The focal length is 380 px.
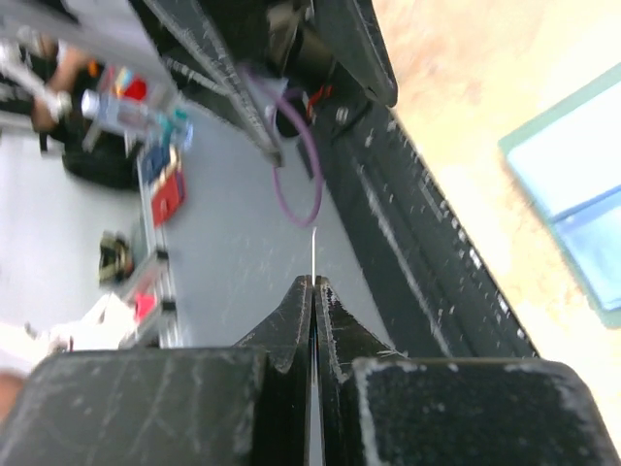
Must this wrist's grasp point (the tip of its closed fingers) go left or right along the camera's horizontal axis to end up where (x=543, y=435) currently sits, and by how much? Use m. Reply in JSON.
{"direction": "right", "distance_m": 0.019}

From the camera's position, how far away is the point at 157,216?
0.75m

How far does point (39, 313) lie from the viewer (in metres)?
2.05

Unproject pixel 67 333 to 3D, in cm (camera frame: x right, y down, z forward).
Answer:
(-54.2, 20.4, 81.5)

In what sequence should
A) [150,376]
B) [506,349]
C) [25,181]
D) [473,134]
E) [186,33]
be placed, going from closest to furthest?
[150,376] < [186,33] < [506,349] < [473,134] < [25,181]

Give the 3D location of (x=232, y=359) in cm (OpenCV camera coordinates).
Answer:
(-0.8, 1.1, 3.3)

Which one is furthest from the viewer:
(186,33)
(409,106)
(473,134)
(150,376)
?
(409,106)

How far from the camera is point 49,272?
219.2cm

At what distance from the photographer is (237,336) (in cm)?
53.9

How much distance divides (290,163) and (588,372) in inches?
15.16

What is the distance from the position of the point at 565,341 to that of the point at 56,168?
3059mm

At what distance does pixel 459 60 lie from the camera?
0.36 m

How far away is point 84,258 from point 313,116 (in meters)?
2.40

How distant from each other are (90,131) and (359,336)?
1653 mm

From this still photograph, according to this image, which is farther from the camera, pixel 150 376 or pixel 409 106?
pixel 409 106

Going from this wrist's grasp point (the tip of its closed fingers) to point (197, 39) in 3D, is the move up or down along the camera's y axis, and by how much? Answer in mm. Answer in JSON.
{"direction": "up", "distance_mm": 96}

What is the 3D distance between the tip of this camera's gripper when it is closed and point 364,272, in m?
0.25

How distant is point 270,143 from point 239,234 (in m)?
0.42

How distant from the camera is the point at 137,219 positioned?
2725 millimetres

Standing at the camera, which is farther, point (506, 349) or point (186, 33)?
point (506, 349)

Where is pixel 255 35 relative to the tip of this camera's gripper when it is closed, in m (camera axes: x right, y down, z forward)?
(-0.032, -0.127, 0.054)

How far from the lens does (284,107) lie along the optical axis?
1.714 ft

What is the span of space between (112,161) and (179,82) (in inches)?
109.75

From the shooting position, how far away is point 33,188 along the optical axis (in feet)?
7.83

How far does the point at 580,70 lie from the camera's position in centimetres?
28.5

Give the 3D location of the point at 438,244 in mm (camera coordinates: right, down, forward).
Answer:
(109, 5, 347)

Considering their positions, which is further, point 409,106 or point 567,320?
point 409,106
